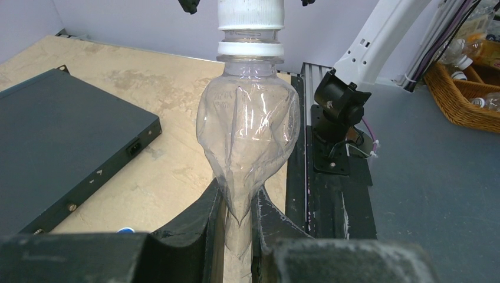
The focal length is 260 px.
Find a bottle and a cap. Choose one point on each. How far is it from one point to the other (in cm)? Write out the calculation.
Bottle: pixel (249, 112), depth ≈ 11.2 cm
Cap: pixel (243, 14), depth ≈ 10.4 cm
Gap across the image ≈ 3.9 cm
Depth gap = 11.2 - 10.4 = 0.8 cm
Total distance = √(gap across the image² + depth gap²) = √(3.9² + 0.8²) = 4.0 cm
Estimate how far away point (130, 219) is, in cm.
39.0
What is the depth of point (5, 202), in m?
0.341
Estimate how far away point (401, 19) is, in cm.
36.2
